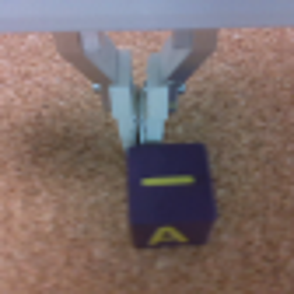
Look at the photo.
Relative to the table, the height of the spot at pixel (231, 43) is 0.0 centimetres.
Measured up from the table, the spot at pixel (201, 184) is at 3.6 centimetres.
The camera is 17.0 centimetres above the table.
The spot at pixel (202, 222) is 3.5 centimetres above the table.
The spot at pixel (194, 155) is 3.6 centimetres above the table.
